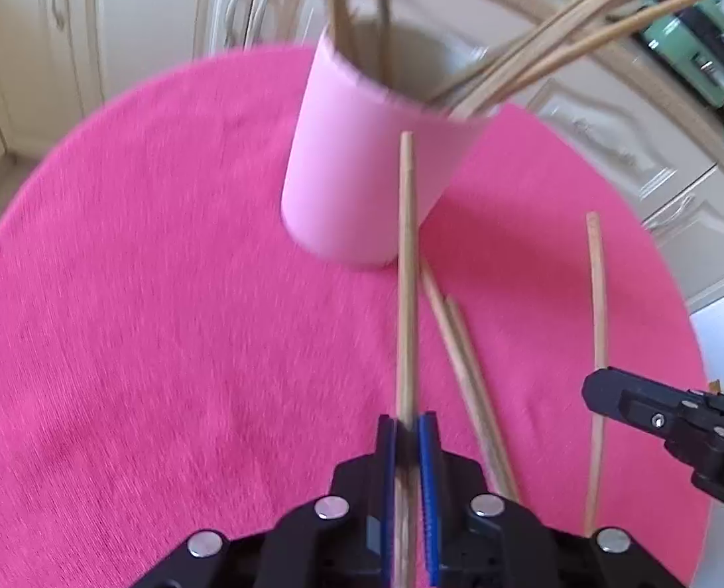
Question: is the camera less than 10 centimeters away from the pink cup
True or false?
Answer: false

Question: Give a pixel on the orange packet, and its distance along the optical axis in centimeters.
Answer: I don't see an orange packet.

